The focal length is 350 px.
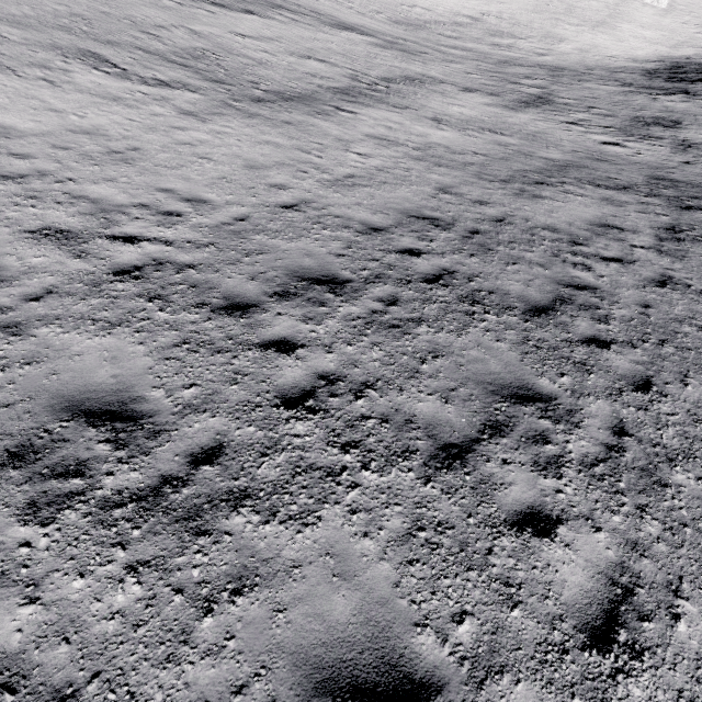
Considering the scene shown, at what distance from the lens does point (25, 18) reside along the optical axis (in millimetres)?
12984

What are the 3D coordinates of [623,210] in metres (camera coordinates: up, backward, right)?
(4.59, -11.43, 8.88)

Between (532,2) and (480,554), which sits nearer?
(480,554)

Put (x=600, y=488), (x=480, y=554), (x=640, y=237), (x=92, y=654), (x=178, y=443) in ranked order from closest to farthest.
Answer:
(x=92, y=654)
(x=480, y=554)
(x=178, y=443)
(x=600, y=488)
(x=640, y=237)

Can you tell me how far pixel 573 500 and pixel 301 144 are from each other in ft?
39.2

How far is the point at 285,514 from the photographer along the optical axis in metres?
3.82

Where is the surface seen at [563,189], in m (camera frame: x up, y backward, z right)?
(5.59, -12.13, 7.34)

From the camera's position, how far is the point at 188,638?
3.03 metres

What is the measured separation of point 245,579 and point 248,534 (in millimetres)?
400

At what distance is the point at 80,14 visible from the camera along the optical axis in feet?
47.7

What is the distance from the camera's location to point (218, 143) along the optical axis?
34.1ft

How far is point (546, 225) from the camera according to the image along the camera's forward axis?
9969 mm

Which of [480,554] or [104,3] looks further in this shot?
[104,3]

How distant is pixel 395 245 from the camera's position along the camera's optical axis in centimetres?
815

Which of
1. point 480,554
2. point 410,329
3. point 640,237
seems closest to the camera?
point 480,554

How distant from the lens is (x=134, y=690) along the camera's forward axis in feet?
9.12

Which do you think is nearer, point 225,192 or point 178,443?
point 178,443

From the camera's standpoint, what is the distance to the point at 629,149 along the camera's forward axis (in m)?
16.7

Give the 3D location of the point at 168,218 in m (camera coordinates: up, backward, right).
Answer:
(2.84, -7.54, -3.92)

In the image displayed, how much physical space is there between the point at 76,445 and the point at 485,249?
340 inches

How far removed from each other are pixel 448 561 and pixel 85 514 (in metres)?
3.78

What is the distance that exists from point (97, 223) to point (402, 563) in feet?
26.5

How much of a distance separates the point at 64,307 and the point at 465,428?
635 centimetres
